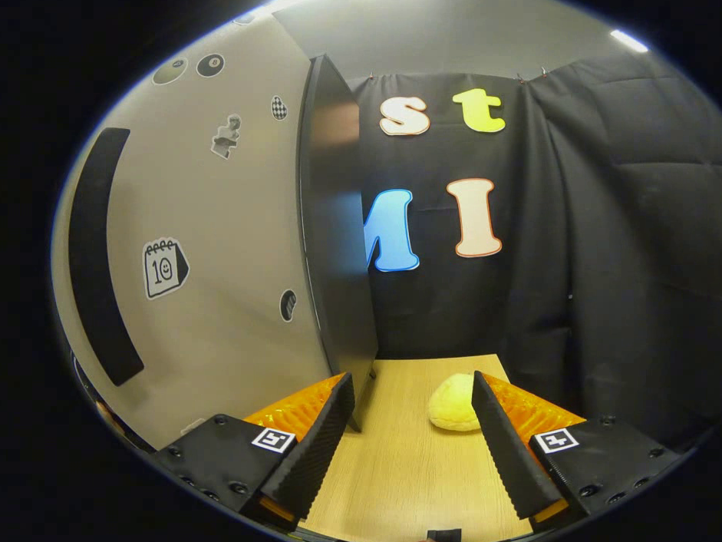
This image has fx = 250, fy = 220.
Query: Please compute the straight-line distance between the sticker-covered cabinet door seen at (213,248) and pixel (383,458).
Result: 52.8 centimetres
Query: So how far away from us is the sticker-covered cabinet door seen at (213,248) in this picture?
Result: 20.2 centimetres
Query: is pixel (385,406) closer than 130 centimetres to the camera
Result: yes
